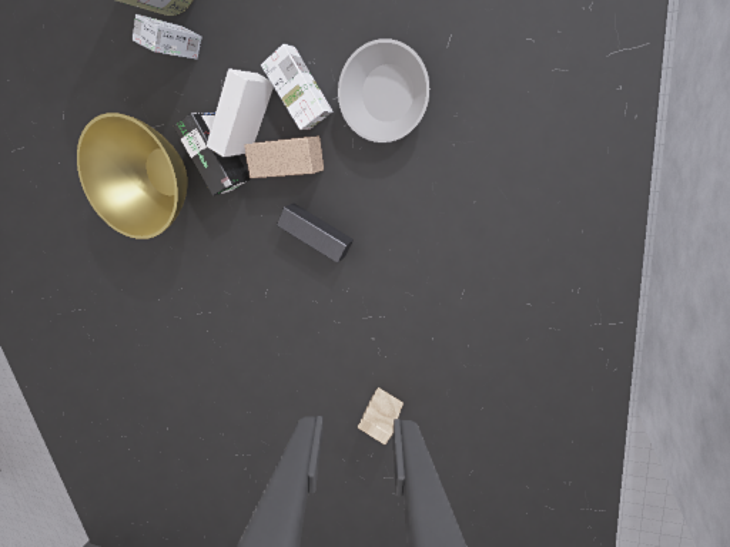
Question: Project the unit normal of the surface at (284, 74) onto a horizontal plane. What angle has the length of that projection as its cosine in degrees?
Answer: 90

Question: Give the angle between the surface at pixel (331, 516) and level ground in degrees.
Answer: 0

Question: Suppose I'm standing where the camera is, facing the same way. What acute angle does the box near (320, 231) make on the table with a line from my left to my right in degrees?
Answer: 27

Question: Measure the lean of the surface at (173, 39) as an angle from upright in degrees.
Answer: 1

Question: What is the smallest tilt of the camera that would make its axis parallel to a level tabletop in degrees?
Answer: 63

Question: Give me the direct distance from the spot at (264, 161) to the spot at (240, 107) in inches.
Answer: 2

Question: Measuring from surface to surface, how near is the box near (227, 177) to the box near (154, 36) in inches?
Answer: 2

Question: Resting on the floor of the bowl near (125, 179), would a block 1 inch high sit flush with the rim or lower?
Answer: Yes

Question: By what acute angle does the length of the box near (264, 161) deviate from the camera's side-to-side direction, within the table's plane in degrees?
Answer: 6

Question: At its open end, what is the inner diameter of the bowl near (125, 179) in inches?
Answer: 5

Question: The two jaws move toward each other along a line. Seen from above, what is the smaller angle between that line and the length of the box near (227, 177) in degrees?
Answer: 60

